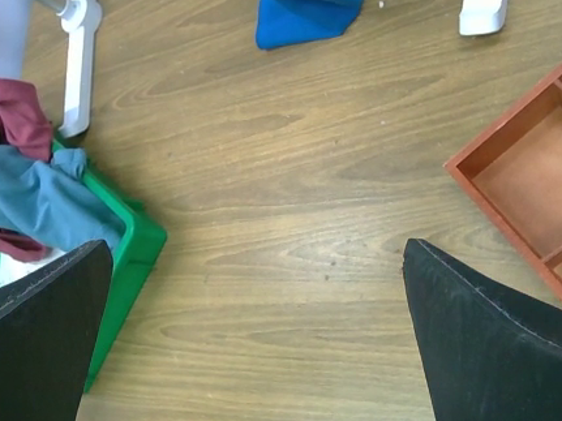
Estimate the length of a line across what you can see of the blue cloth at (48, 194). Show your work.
Actual span ≈ 8.9 cm
Endpoints: (45, 244), (50, 163)
Span in pixels = √((50 − 45)² + (244 − 163)²) = 81 px
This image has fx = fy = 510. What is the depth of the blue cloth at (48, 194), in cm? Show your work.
Distance from the camera = focal length × actual span ÷ span in pixels = 510 × 8.9 ÷ 81 = 56.0 cm
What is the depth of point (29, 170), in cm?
58.0
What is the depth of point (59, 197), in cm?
54.5
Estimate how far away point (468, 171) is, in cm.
36.8
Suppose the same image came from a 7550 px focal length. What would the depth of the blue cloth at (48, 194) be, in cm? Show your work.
Distance from the camera = focal length × actual span ÷ span in pixels = 7550 × 8.9 ÷ 81 = 829.6 cm
